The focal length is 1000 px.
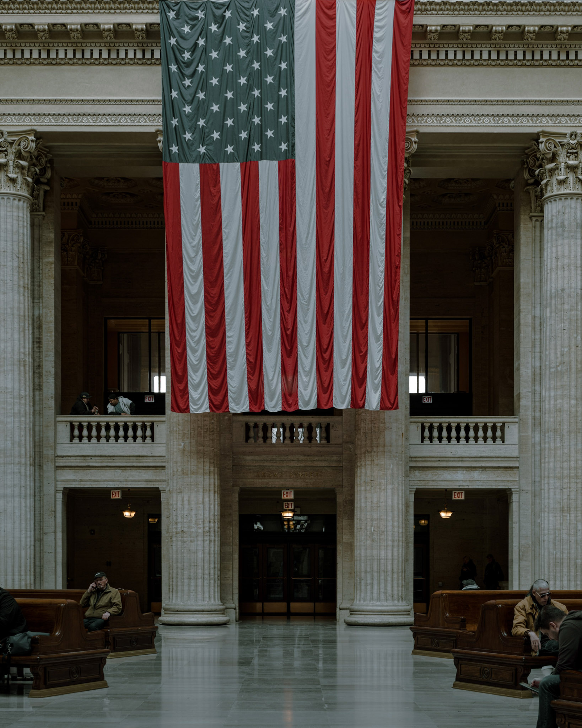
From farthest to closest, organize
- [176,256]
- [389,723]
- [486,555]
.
[486,555] → [176,256] → [389,723]

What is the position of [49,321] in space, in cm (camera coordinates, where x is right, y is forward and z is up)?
(-532, 2217, 93)

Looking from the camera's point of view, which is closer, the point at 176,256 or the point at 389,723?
the point at 389,723

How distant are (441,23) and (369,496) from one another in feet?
32.4

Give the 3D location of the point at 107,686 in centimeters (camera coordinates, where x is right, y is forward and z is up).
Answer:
(-229, 1258, -404)

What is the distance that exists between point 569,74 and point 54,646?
51.8ft

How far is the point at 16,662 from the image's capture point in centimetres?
1185

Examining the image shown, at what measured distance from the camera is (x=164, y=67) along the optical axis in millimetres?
20281

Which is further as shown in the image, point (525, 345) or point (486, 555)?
point (486, 555)

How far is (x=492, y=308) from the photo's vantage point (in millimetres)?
28625

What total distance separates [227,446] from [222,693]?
1056 cm

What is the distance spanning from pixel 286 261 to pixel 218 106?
3.47 metres

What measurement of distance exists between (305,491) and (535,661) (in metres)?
12.4

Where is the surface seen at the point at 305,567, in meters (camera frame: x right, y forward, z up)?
(0.38, 26.50, -5.37)

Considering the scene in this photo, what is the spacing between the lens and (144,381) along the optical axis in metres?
30.1

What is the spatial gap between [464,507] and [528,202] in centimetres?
941

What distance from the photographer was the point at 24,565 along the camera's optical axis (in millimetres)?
20406

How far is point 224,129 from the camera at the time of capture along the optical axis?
66.5 ft

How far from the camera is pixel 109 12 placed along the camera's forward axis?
68.2ft

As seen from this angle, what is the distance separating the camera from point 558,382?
67.9 ft

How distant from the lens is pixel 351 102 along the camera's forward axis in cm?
2012

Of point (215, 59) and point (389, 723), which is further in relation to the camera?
point (215, 59)

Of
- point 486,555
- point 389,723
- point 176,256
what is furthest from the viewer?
point 486,555
